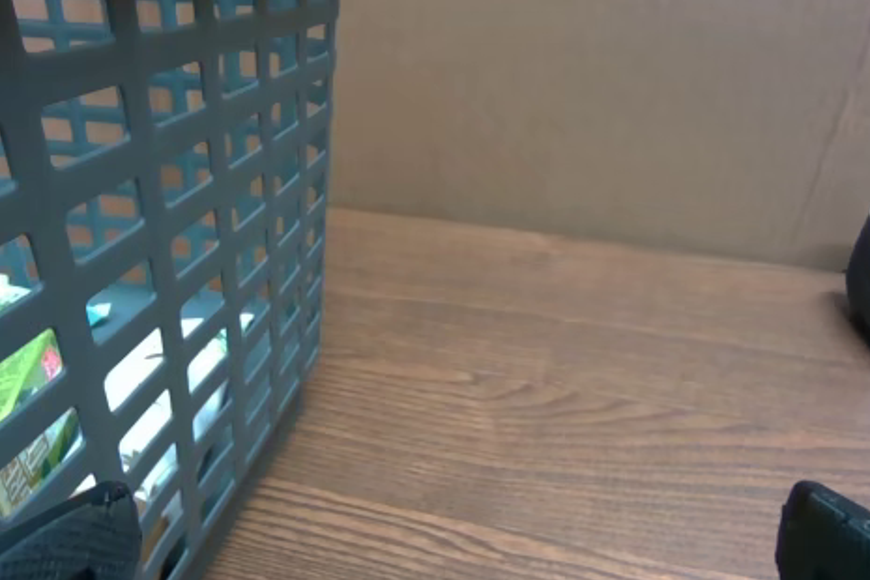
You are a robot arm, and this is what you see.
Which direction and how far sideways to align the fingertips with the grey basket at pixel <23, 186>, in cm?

8.4 to the left

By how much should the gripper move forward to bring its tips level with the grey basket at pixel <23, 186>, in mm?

46

